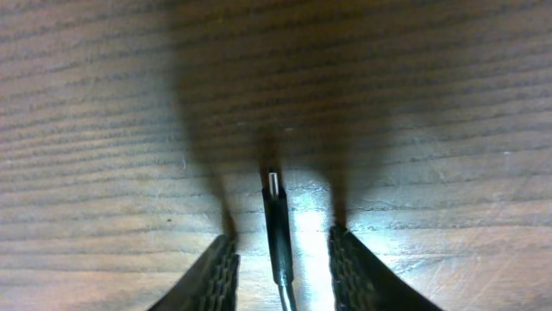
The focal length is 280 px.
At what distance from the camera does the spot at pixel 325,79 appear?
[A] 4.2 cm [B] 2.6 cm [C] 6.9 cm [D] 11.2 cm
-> [C] 6.9 cm
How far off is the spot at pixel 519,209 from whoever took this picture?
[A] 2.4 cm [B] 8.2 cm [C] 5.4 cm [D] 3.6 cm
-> [B] 8.2 cm
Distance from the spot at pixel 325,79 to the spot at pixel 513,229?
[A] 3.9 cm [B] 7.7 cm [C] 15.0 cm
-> [B] 7.7 cm
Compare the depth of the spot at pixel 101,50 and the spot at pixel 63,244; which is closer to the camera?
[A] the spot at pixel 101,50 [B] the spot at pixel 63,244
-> [A] the spot at pixel 101,50
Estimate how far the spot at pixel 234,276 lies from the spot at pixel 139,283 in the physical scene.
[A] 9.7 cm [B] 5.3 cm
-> [B] 5.3 cm
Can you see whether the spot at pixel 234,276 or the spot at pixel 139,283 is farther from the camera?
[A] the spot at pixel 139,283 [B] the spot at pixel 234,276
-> [A] the spot at pixel 139,283
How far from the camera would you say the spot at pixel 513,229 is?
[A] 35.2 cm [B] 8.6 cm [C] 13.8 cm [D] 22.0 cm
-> [B] 8.6 cm
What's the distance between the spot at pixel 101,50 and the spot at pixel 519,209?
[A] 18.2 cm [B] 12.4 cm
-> [B] 12.4 cm
